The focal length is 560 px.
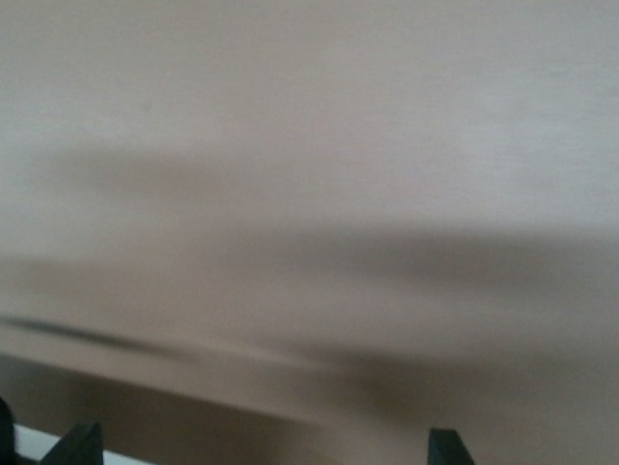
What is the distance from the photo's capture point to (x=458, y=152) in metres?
0.295

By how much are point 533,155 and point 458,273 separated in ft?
0.238

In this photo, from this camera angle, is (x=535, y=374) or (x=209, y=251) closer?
(x=535, y=374)

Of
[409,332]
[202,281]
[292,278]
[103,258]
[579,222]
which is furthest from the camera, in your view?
[103,258]

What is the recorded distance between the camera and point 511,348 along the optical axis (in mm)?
292

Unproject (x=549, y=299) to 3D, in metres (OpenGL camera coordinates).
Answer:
(0.124, -0.035, -0.284)

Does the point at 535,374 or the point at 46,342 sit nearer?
the point at 535,374

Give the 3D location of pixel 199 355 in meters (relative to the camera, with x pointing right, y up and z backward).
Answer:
(-0.072, -0.080, -0.360)

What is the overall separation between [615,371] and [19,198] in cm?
40.2

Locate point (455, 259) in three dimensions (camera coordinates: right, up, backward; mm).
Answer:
(79, -15, -299)

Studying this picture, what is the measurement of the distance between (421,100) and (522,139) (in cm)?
5.7

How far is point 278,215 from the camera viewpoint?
0.334 metres

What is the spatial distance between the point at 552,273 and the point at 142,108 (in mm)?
268

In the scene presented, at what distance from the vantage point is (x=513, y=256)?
28.9 centimetres

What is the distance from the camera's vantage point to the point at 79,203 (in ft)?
1.268

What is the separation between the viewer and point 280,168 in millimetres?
331

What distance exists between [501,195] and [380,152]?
68 millimetres

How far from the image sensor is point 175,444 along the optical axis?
0.372m

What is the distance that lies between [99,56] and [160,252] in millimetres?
139

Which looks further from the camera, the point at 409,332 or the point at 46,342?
the point at 46,342

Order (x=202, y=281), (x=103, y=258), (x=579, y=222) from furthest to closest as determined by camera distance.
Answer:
(x=103, y=258) → (x=202, y=281) → (x=579, y=222)

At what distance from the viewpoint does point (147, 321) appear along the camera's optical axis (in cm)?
37.3

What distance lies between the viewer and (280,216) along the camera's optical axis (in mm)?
334
